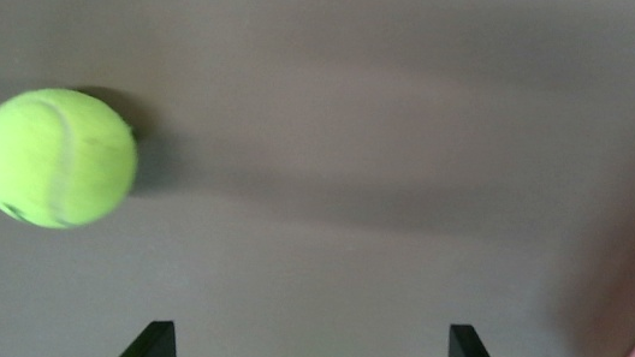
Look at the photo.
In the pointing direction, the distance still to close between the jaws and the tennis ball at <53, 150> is 5.1 centimeters.
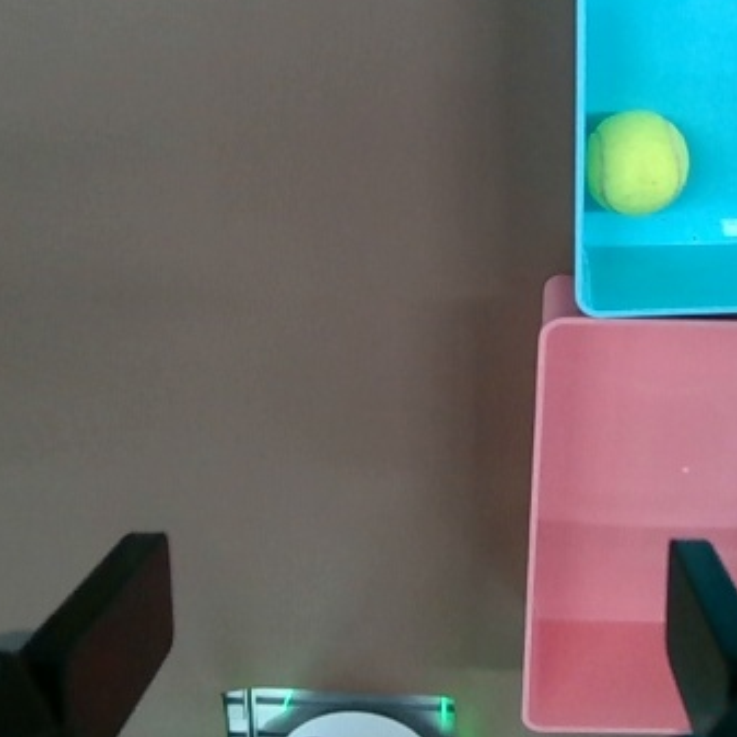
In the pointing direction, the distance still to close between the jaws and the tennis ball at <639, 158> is 35.6 centimeters.
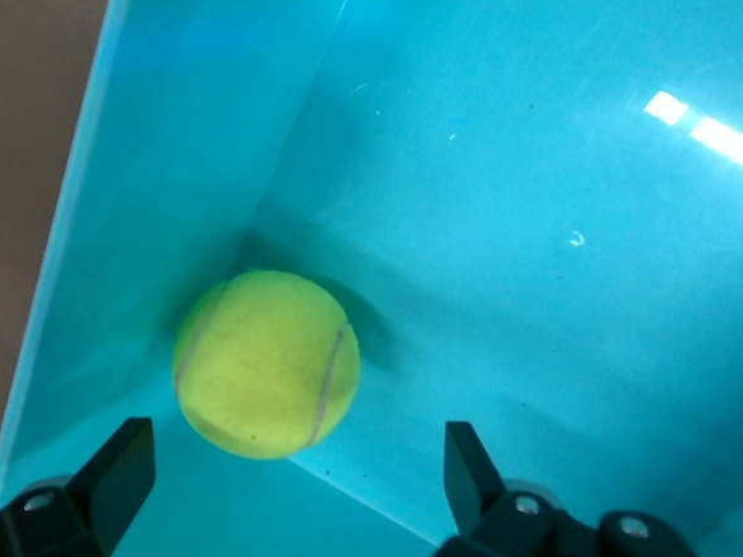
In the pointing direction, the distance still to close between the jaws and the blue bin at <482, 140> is 1.6 centimeters.
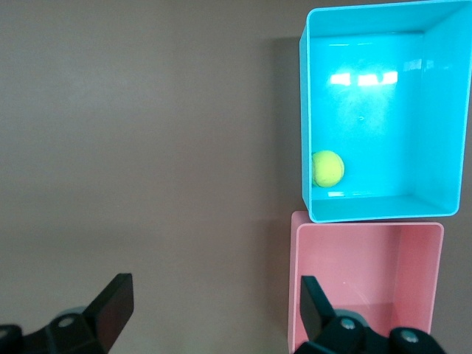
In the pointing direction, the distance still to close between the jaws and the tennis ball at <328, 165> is 33.0 centimeters.
